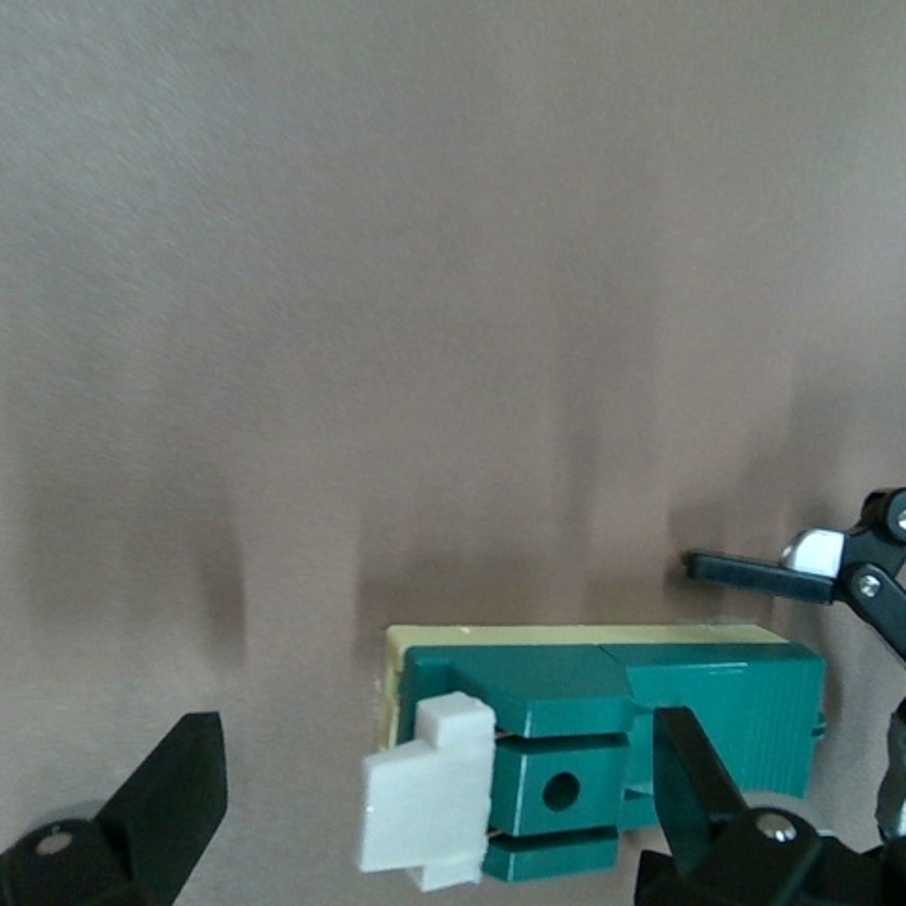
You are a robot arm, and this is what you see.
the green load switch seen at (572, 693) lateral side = right
